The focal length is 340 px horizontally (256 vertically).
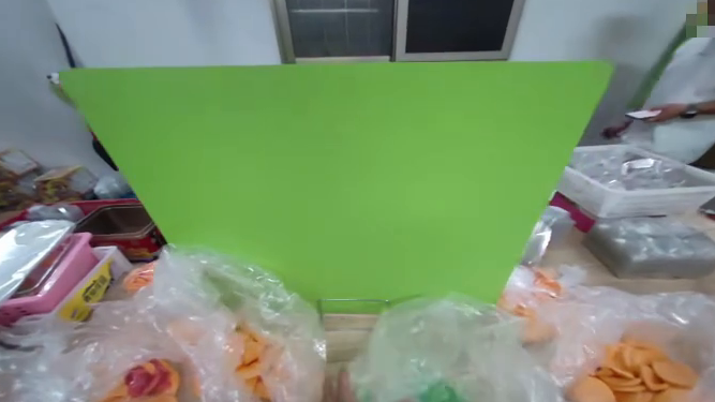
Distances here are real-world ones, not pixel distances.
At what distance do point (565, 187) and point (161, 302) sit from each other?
112.4cm

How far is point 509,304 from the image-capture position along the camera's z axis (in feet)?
2.102

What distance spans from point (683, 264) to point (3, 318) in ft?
4.935

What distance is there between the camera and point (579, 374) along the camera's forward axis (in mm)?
444

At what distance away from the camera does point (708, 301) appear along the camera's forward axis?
544mm

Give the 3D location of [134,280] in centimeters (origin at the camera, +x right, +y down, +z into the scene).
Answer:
(-49.0, 23.6, 72.6)

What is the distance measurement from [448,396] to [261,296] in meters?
0.378

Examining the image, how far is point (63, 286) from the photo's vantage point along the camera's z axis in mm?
703

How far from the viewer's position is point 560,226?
89.6cm

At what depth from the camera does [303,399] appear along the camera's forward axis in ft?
1.367

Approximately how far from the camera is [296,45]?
1790 mm

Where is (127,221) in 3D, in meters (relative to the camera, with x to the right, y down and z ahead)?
(-0.698, 0.090, 1.042)

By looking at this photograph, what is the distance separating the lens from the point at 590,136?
1.875 meters

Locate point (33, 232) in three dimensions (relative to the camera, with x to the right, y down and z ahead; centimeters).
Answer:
(-78.6, 10.7, 83.3)

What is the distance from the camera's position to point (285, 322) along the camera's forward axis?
0.499 m

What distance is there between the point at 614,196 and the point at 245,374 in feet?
3.310
